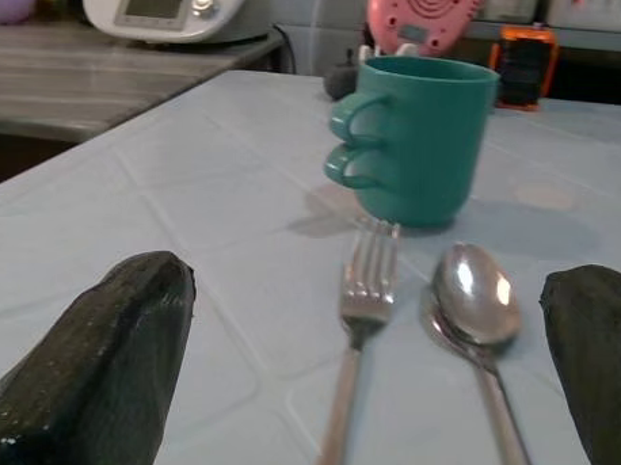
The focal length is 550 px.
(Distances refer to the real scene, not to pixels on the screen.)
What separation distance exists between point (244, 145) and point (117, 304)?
40.2 centimetres

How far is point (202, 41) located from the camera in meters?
0.837

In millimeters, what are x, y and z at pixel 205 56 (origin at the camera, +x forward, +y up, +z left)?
(818, 258, 154)

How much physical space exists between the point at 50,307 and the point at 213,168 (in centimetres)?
19.5

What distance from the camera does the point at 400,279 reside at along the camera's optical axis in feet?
0.921

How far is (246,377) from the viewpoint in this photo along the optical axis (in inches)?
8.20

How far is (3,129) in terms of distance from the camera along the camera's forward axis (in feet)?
1.681

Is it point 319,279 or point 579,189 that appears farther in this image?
point 579,189

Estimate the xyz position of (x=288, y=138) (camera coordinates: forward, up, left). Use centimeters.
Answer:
(49.3, 8.2, 2.0)

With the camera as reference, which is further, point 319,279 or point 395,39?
point 395,39

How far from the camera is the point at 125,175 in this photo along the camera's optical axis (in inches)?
15.51

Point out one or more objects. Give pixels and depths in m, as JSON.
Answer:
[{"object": "fork", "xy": [343, 381], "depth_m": 0.208}]

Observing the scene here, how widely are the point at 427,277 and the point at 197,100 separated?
1.330ft

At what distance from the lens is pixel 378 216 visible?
33.4 cm

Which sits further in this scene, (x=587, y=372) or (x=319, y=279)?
(x=319, y=279)

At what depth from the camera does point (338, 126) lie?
292mm

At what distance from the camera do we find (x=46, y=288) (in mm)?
257

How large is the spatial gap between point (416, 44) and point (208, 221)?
1.465 ft
